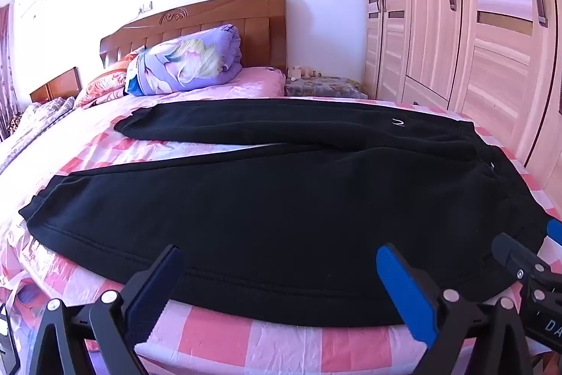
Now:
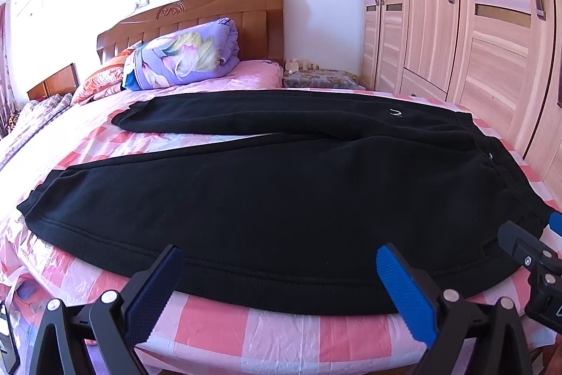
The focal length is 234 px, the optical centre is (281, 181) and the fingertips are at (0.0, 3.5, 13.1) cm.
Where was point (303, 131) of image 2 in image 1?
[305, 142]
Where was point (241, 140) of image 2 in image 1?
[244, 150]
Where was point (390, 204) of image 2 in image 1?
[391, 216]
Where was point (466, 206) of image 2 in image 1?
[466, 218]
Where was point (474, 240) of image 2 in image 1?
[474, 252]
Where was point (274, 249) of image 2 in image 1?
[276, 262]
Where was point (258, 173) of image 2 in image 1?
[261, 184]
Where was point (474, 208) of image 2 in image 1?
[474, 220]
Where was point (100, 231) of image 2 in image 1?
[102, 240]
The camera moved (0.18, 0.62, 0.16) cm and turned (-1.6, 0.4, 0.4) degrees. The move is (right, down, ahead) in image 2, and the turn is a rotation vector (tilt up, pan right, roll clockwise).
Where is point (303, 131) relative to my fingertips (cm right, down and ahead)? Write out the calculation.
In image 1: (305, 142)
Lens distortion: small
With the camera's turn undone = (305, 142) rotated by (1.6, -0.4, -0.4) degrees = (303, 135)
Parallax in y = 135 − 131 = 4 px, too small to triangulate
Depth by eye ≈ 35.0 cm
Right of the camera ≈ 3.4 cm
Down from the camera ≈ -7.6 cm
From the fingertips = (right, down, depth) − fingertips = (3.4, -7.6, 35.0) − (0.0, 3.5, 13.1) = (3.4, -11.1, 21.9) cm
If I closed now, would that point be between the fingertips? no
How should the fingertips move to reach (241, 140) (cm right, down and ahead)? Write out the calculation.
In image 1: (244, 150)
Lens distortion: small
With the camera's turn undone = (244, 150) rotated by (1.6, -0.4, -0.4) degrees = (242, 144)
Parallax in y = 144 − 140 = 4 px, too small to triangulate
Depth by eye ≈ 35.3 cm
Right of the camera = (x − centre x) × depth / focal length = (241 − 281) × 35.3 / 234 = -6.0 cm
Down from the camera = (y − centre y) × depth / focal length = (140 − 181) × 35.3 / 234 = -6.2 cm
From the fingertips = (right, down, depth) − fingertips = (-6.0, -6.2, 35.3) − (0.0, 3.5, 13.1) = (-6.0, -9.7, 22.2) cm
If I closed now, would that point be between the fingertips? no
